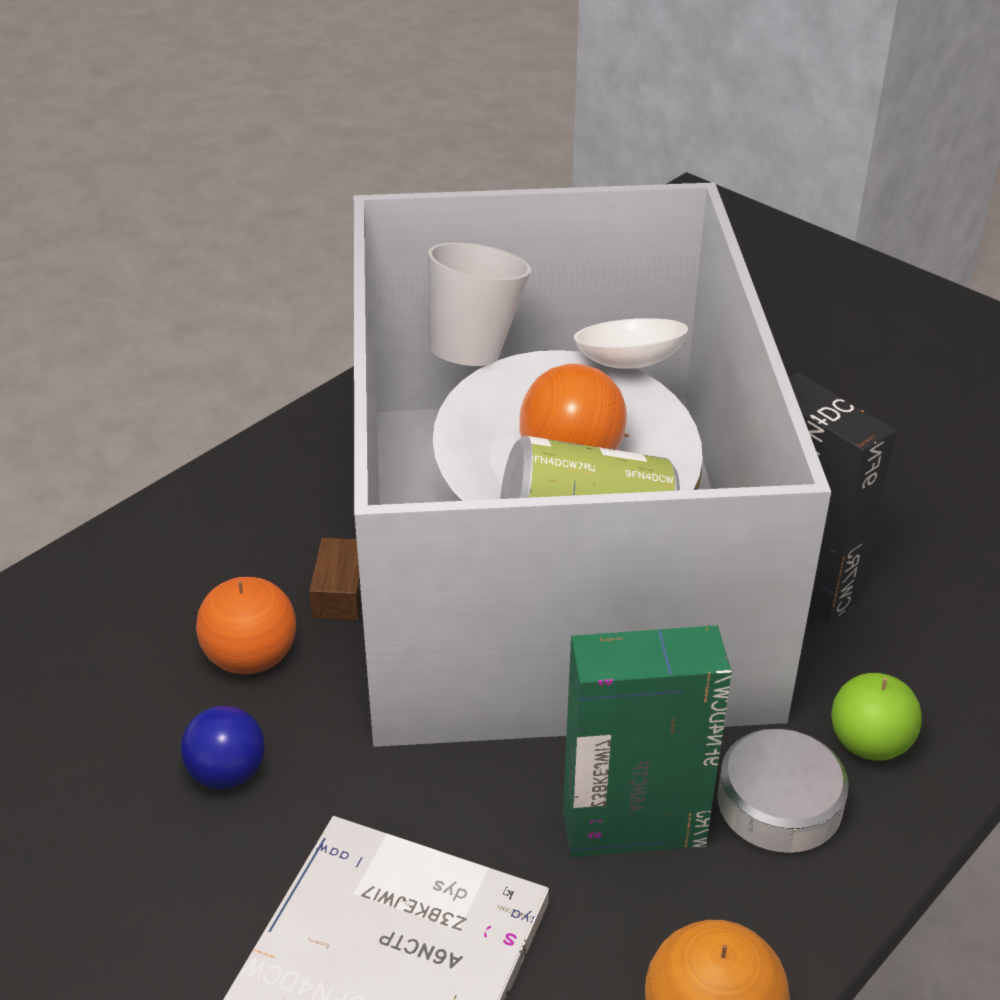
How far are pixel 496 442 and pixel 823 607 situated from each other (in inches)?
11.18

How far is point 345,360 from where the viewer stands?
2696mm

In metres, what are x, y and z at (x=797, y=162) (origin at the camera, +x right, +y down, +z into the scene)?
(0.472, -0.535, 2.386)

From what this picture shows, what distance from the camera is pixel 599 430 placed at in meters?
1.084

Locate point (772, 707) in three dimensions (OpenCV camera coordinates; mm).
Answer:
(196, 149, 1081)

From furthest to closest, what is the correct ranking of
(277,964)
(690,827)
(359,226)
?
(359,226), (690,827), (277,964)

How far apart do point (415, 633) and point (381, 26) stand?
3.090m

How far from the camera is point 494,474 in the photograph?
1135mm

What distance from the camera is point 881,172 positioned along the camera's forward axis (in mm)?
2344

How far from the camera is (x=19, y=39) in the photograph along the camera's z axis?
3740mm

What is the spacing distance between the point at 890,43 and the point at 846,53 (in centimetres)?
7.6

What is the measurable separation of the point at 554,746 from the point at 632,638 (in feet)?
0.613

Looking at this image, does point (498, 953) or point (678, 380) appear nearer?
point (498, 953)

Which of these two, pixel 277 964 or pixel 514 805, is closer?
pixel 277 964

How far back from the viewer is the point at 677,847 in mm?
1007

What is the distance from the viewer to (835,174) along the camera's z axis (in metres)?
2.347

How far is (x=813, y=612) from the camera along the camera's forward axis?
118.0 cm
